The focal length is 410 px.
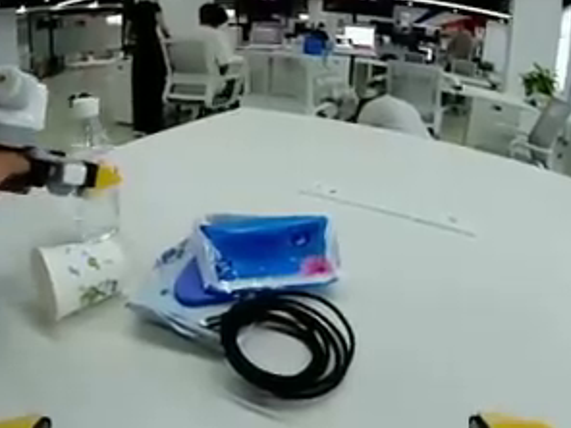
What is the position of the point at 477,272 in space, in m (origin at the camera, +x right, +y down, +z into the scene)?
(0.241, 0.069, 0.466)

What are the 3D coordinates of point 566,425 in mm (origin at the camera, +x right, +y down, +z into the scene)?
(240, 168, 246)

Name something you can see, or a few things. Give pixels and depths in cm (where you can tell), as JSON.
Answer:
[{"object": "limp black cable coil", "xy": [292, 344]}, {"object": "white table", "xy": [558, 353], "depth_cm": 32.8}, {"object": "crinkly blue packet", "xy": [261, 261], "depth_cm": 40.9}, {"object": "tipped paper cup", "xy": [81, 276], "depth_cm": 33.0}]

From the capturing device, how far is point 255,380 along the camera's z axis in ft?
0.912

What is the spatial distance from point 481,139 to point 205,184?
107.91 inches

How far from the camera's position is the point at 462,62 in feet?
16.933

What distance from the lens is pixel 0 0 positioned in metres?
4.587

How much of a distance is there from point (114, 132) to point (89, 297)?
399.3 cm

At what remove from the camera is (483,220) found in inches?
24.39

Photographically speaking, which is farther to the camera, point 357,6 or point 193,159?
point 357,6

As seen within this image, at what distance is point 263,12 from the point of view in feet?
11.155

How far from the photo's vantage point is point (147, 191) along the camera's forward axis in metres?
0.631

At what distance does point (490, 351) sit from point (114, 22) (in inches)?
236.06

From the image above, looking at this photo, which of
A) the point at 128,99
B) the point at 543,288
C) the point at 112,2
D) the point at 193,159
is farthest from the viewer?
the point at 112,2

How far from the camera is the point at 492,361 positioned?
32.3 centimetres

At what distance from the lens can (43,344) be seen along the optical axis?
30.3cm

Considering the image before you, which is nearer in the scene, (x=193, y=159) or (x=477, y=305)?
(x=477, y=305)

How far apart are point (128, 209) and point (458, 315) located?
463 millimetres
